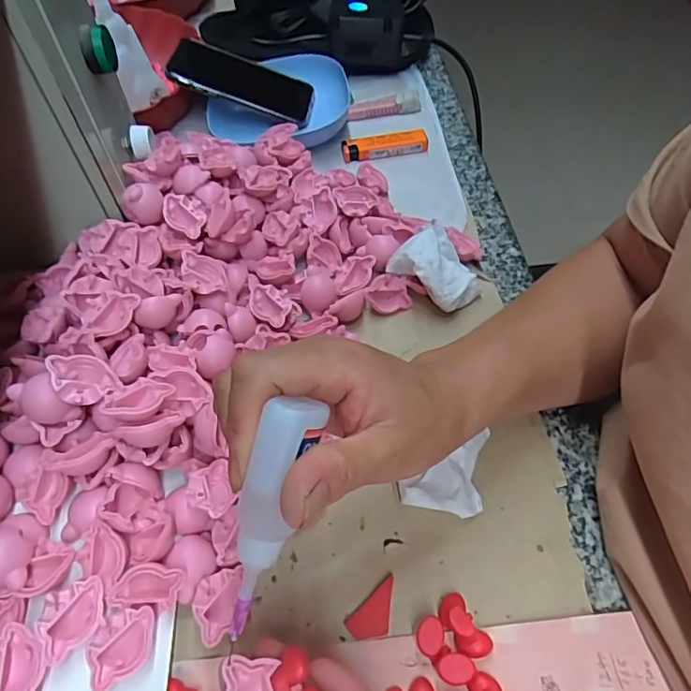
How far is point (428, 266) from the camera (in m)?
0.371
